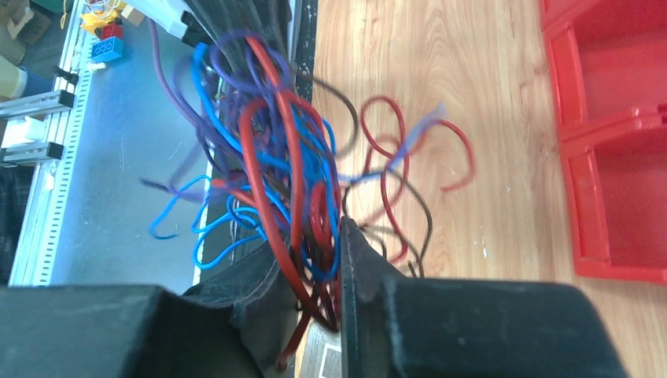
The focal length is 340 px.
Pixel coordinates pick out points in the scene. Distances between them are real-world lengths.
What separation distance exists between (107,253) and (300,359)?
39.7 centimetres

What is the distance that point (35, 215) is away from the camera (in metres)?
0.664

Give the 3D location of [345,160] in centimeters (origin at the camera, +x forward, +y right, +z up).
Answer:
(43.1, 2.0, 3.4)

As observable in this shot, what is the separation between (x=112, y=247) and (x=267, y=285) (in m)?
0.601

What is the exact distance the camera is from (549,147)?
34.3 cm

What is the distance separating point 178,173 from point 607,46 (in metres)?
0.570

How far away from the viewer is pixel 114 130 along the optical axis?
2.042 feet

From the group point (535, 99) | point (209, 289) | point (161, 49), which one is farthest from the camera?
point (161, 49)

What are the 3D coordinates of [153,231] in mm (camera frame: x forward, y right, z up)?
(529, -278, -71)

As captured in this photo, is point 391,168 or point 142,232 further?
point 142,232

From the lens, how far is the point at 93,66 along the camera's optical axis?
68.2 cm

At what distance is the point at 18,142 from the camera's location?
71.4 cm

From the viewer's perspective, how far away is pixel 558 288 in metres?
0.035

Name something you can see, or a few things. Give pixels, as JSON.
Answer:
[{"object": "cables", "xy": [275, 157]}]

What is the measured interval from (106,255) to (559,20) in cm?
69.7

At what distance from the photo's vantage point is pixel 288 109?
12.3 cm

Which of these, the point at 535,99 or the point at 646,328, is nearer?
the point at 646,328

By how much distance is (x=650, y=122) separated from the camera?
249mm
